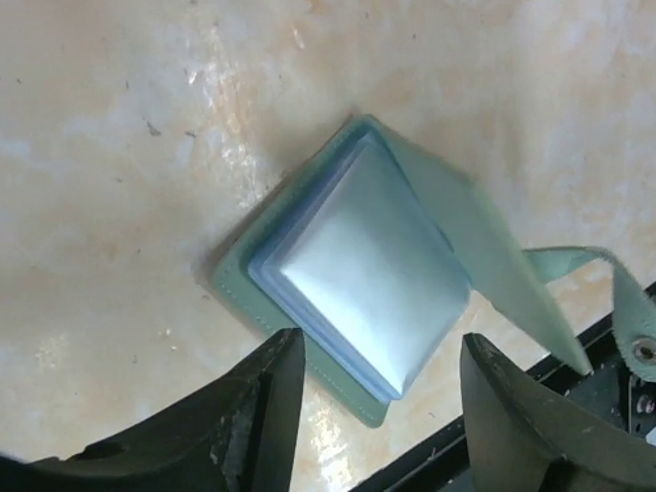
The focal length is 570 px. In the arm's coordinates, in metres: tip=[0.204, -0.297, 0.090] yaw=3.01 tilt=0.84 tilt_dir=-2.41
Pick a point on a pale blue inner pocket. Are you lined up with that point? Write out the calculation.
Pale blue inner pocket: pixel (370, 268)
Spot straight below the gripper: (272, 290)
Gap right in the picture ≈ 0.039 m
Gap up in the picture ≈ 0.003 m
Picture right, in the arm's axes = (cos(yaw), sin(yaw)) = (cos(3.01), sin(3.01)) = (-0.991, 0.131)
Picture up, in the arm's axes = (-sin(yaw), cos(yaw)) = (-0.131, -0.991)
Move = gap right · picture right + gap up · picture up = 0.039 · (-0.991, 0.131) + 0.003 · (-0.131, -0.991) = (-0.039, 0.002) m
Goal = tip + move = (0.204, -0.297) + (-0.039, 0.002) = (0.165, -0.295) m
Distance to move = √((-0.039)² + 0.002²) = 0.039 m
Lined up (within 0.02 m)? 0.039 ≥ 0.02, so no
